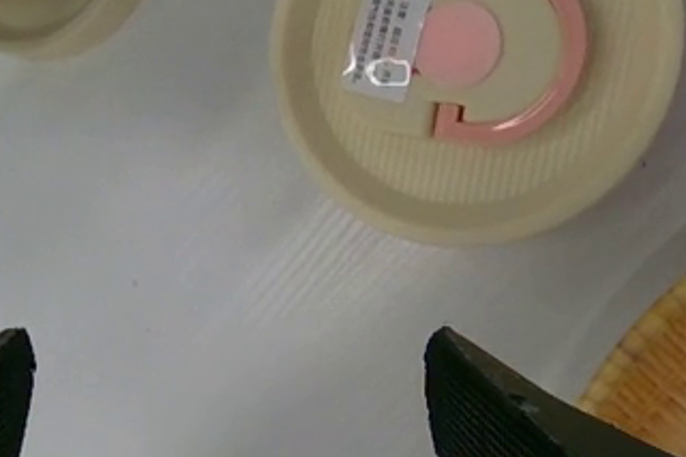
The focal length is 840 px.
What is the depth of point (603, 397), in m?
0.259
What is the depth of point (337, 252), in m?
0.324
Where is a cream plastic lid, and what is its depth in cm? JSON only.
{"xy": [532, 95], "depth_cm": 22.8}
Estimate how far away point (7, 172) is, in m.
0.383
